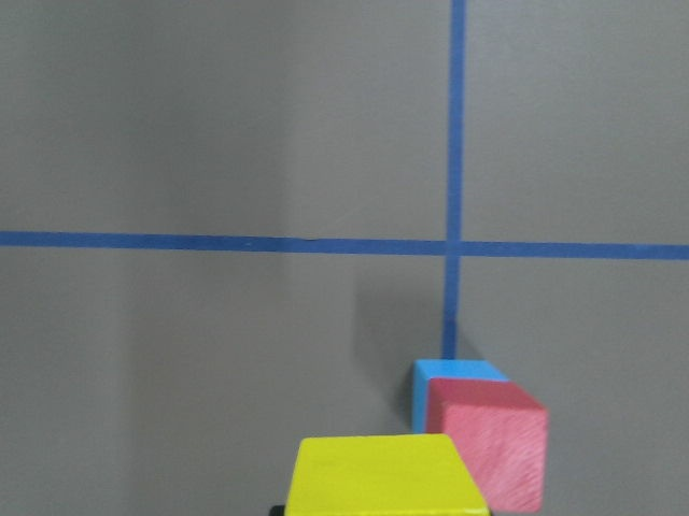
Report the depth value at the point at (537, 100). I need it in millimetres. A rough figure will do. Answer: Roughly 331 millimeters.
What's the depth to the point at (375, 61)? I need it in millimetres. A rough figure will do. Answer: 332 millimeters, roughly.
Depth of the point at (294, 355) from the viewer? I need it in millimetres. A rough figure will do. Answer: About 339 millimeters from the camera.
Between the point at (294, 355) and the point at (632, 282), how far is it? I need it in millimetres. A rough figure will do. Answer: ~232 millimeters
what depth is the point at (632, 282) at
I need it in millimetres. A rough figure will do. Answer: 334 millimeters from the camera.
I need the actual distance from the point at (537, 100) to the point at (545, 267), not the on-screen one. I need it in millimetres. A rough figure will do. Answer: It's about 111 millimeters.
